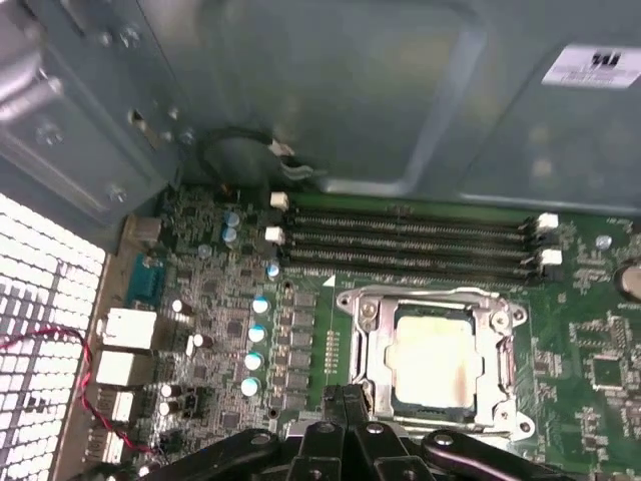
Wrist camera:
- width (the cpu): 0.045 metres
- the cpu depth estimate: 0.200 metres
